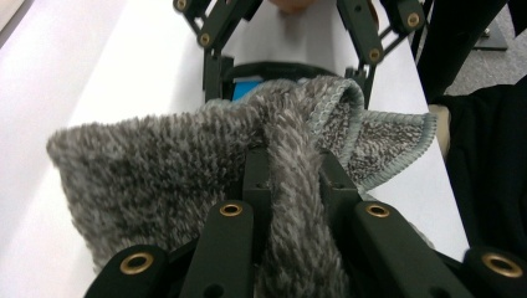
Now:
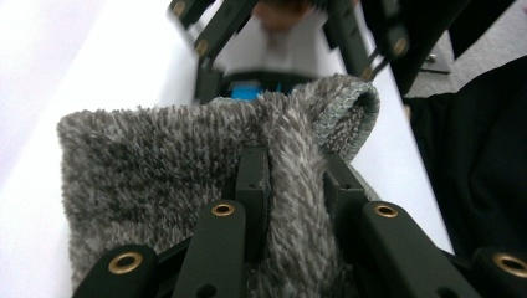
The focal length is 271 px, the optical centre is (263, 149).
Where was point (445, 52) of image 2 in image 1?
[502, 25]
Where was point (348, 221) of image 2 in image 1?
on the gripper
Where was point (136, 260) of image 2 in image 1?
on the gripper
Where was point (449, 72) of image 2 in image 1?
[506, 48]
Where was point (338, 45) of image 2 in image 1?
moved
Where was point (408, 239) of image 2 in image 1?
on the gripper
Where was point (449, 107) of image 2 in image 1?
[498, 108]
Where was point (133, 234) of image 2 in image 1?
hidden
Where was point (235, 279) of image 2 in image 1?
on the gripper
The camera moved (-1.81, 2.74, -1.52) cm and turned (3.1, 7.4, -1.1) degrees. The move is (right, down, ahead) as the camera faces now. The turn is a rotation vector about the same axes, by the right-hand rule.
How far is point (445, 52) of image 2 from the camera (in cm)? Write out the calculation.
Same point in image 1: (502, 25)
Lens distortion: small
With the camera's turn undone = (502, 25) rotated by (-3.1, -7.4, 1.1) degrees = (444, 57)
Disparity in y = 57 - 52 = 5 px, too small to triangulate
Estimated depth ≈ 129.2 cm
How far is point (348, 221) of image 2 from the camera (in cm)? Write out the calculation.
Same point in image 1: it moves with the camera, so can't triangulate
Estimated depth ≈ 7.5 cm
